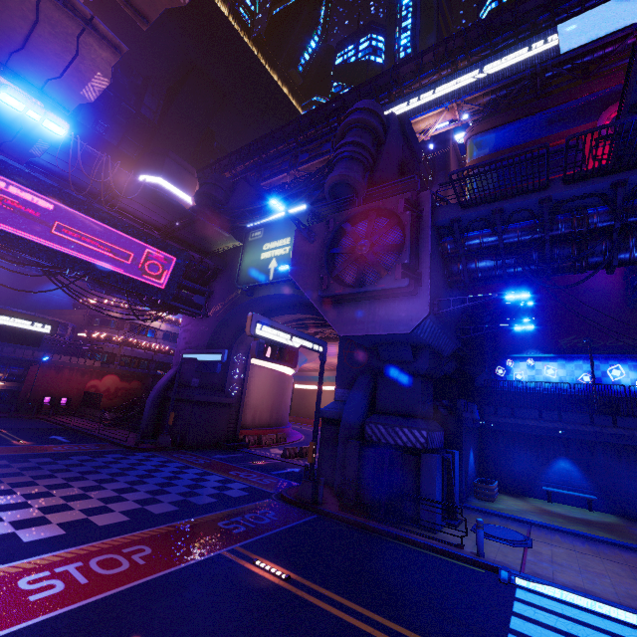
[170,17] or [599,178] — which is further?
[170,17]

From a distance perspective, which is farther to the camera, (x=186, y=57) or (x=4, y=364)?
(x=186, y=57)

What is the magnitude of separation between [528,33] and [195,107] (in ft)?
214

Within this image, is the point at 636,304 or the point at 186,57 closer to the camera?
the point at 636,304

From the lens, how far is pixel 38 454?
1805 centimetres

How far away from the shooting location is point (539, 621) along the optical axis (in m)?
7.44

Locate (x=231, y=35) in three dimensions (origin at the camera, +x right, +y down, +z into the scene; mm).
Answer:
(-19072, -62012, 69750)

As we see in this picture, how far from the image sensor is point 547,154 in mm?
9977

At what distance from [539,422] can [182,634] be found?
71.4 feet

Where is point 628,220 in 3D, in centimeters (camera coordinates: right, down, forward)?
(1057, -334, 1086)

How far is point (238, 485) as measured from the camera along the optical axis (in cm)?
1617

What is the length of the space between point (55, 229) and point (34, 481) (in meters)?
14.0

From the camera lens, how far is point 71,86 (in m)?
9.66

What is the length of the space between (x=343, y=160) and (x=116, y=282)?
17485 mm

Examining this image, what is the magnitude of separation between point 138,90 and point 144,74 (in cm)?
456

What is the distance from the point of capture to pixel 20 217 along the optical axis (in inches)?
703

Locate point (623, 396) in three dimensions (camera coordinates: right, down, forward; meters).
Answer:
(21.89, 5.61, 22.86)

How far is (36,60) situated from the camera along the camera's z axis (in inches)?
355

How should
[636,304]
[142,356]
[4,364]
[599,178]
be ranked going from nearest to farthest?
[599,178]
[636,304]
[4,364]
[142,356]

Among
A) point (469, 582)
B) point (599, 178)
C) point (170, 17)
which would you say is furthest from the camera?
point (170, 17)

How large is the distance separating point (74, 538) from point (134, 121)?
3307 inches

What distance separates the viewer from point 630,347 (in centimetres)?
2398

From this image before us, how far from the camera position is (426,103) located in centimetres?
3897
